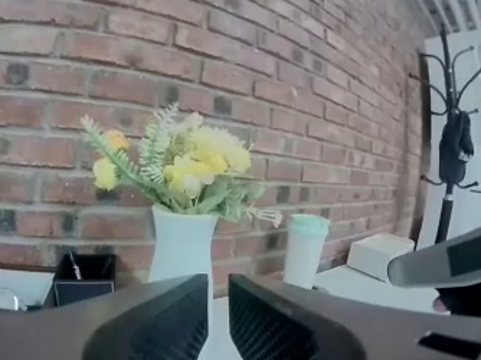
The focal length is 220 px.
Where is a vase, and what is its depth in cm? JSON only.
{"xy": [182, 236], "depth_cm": 22.5}
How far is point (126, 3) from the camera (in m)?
0.315
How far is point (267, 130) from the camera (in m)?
0.468
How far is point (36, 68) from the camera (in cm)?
27.0
